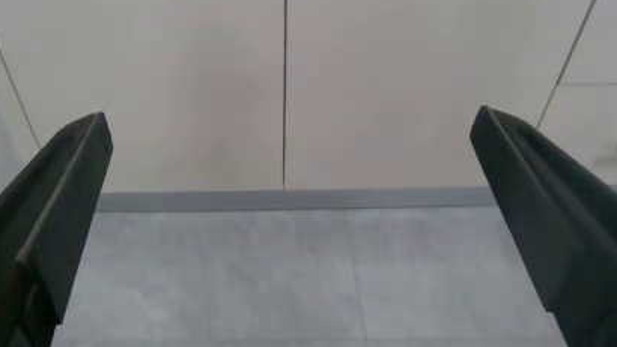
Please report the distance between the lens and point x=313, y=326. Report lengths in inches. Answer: ~32 inches
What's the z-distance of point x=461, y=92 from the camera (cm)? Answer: ~76 centimetres
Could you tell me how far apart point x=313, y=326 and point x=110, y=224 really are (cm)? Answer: ~44 centimetres
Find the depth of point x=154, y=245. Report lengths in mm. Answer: ~910 millimetres
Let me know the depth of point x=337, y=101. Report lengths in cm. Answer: ~75 centimetres
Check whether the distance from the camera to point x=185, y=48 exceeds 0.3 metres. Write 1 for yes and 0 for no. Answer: 1
